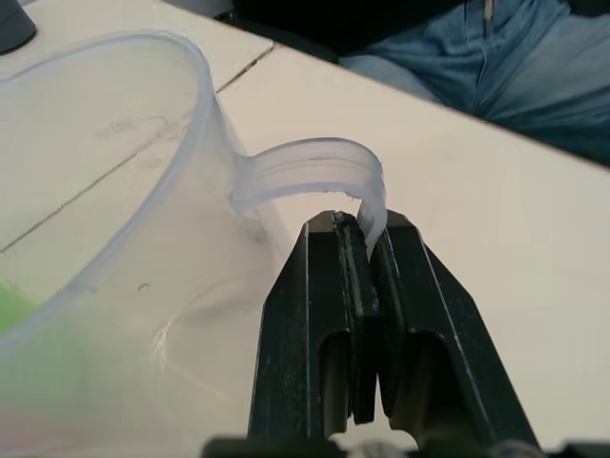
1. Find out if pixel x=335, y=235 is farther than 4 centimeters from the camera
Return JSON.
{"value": true}
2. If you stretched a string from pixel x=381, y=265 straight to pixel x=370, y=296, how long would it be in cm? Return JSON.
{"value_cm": 0.7}
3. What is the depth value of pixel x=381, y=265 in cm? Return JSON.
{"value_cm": 6.7}
